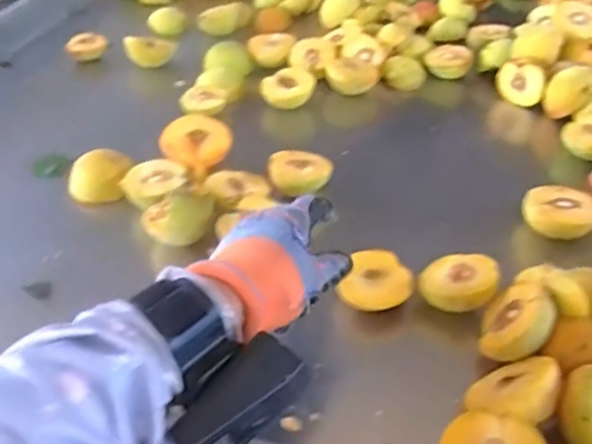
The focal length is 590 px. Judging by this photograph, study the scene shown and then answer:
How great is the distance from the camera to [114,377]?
0.857ft

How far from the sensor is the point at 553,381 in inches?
14.67

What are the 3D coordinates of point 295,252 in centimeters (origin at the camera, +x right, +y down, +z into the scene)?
(0.0, 1.9, 36.9)

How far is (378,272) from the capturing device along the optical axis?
1.578ft

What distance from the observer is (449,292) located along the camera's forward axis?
1.531 ft

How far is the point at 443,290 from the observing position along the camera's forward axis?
468 millimetres

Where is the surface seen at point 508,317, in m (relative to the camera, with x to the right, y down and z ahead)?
(0.157, 0.070, 0.437)

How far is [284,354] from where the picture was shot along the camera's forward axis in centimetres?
29.8

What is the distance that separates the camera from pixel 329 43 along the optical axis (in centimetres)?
79.7

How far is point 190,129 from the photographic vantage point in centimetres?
63.7

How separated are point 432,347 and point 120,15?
0.816 meters

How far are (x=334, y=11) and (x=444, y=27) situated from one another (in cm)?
16.7

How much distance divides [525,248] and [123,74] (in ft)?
2.012

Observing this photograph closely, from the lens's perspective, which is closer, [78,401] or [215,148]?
[78,401]

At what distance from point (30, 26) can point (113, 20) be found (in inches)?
5.62

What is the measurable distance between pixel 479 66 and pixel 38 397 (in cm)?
69.8

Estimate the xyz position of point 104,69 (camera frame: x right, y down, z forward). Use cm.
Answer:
(-28.5, -22.6, 87.7)

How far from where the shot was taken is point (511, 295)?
1.474 feet

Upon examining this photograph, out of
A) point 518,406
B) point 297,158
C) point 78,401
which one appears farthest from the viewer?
point 297,158

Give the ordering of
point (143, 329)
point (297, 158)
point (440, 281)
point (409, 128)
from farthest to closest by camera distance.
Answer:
1. point (409, 128)
2. point (297, 158)
3. point (440, 281)
4. point (143, 329)

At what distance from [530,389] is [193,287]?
21.9cm

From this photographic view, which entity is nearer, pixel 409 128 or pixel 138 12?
pixel 409 128
